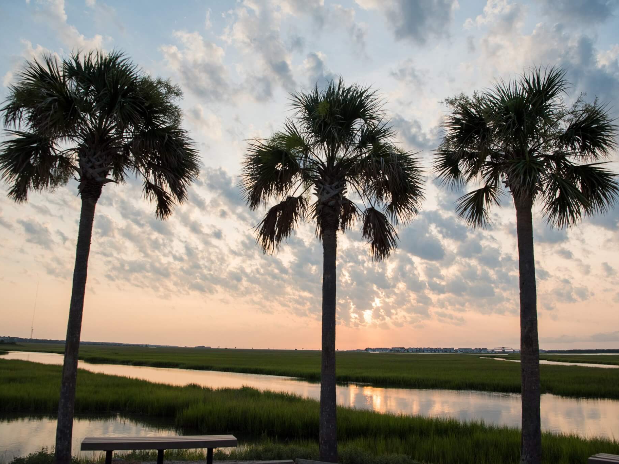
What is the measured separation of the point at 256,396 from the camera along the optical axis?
2643cm

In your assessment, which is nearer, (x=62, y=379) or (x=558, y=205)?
(x=62, y=379)

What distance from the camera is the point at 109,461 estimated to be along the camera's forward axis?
8.88 metres

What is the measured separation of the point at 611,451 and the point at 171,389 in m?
24.5

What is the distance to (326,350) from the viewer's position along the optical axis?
1098cm

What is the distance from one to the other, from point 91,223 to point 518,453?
13.5 m

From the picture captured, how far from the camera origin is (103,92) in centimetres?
1012

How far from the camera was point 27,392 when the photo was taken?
25.1 meters

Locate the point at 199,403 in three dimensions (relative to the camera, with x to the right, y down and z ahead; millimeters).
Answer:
(-5355, 8350, 22600)

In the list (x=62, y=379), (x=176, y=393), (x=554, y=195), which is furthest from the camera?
(x=176, y=393)

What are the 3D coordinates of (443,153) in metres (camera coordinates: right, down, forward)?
(3.71, -2.17, 12.72)

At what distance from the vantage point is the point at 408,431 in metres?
17.1

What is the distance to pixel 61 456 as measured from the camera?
9.06 meters

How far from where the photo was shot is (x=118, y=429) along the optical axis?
19654mm

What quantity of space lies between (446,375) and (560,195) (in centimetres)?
4271

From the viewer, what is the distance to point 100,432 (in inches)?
752

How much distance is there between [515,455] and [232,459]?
8.31 metres

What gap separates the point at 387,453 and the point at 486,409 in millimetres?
16597

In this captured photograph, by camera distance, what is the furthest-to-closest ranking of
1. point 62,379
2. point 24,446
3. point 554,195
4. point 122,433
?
point 122,433 > point 24,446 > point 554,195 > point 62,379

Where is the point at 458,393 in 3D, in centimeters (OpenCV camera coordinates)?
(1165, 1267, 3596)

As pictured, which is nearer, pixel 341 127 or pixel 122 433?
pixel 341 127

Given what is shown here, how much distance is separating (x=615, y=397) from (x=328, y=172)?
104 ft
